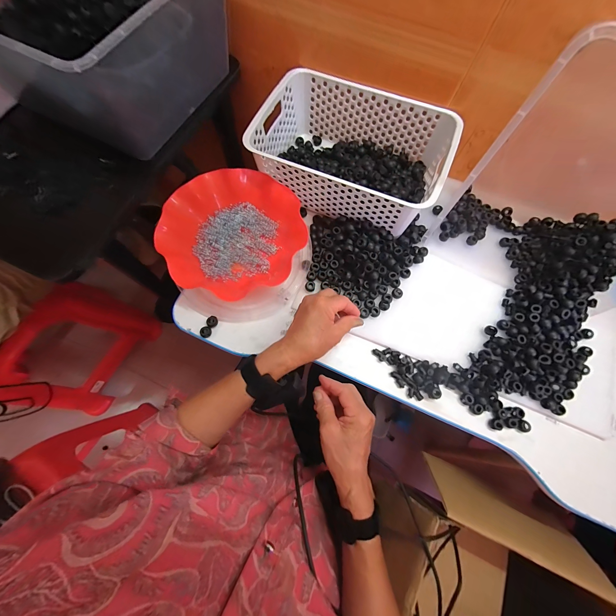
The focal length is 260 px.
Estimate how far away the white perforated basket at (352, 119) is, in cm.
45.8
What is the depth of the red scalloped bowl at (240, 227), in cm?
44.2
